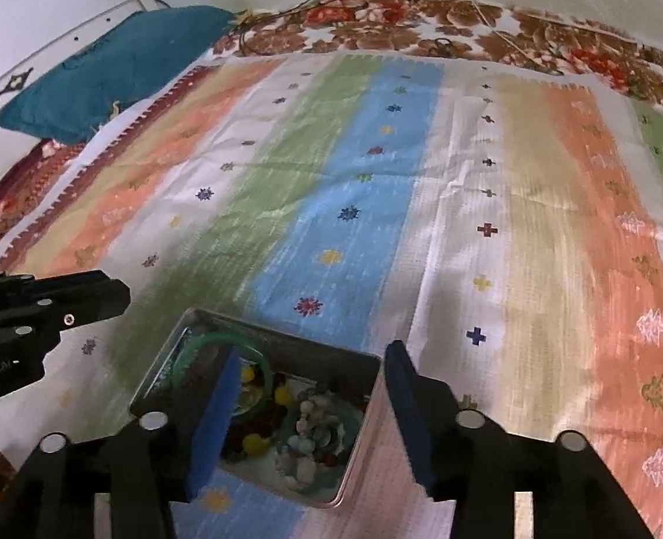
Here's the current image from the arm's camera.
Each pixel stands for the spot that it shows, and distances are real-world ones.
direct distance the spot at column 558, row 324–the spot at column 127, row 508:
12.2 inches.
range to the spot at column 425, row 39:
26.2 inches.
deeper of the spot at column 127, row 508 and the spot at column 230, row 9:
The spot at column 230, row 9.
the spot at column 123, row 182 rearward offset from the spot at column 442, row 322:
7.9 inches.
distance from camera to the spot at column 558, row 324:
10.1 inches.
